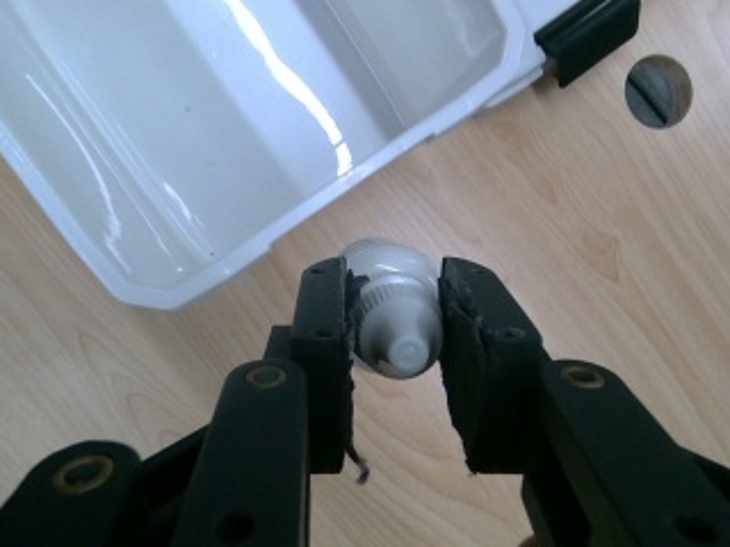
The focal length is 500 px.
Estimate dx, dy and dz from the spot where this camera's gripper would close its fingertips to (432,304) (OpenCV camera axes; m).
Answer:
(0.007, 0.000, -0.012)

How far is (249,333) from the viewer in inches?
11.59

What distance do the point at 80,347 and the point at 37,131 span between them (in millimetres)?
124

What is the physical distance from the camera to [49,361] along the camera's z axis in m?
0.278

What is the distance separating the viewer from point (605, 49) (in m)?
0.306

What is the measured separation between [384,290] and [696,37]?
360 millimetres

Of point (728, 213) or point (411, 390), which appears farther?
point (728, 213)

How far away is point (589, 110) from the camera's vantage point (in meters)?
0.324

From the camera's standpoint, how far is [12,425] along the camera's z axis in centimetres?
27.6

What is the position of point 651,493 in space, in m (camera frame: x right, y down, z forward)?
(0.030, 0.023, 0.052)

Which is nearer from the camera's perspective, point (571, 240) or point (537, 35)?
point (537, 35)

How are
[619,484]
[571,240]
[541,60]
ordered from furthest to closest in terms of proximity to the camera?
[571,240] > [541,60] > [619,484]

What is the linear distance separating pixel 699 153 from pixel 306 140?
264mm

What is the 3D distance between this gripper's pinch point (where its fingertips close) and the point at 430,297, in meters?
0.012

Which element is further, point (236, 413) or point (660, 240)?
point (660, 240)

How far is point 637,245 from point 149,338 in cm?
31.5

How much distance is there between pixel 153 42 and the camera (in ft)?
0.923

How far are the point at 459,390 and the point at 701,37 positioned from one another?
0.371m

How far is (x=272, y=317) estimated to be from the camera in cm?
29.6

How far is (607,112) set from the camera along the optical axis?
32.6 cm

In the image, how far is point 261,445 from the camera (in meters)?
0.059

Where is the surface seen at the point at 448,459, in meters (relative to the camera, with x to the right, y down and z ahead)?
(0.053, 0.118, 0.315)

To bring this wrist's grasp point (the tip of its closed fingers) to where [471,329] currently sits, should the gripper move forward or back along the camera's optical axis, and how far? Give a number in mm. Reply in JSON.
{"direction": "back", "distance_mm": 29}

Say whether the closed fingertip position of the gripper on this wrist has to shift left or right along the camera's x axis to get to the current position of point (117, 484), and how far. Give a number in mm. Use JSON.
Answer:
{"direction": "left", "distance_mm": 34}

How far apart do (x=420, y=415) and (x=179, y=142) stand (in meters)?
0.220

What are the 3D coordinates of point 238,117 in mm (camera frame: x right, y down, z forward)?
(-74, -92, 290)

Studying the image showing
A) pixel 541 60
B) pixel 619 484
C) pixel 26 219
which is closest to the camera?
pixel 619 484
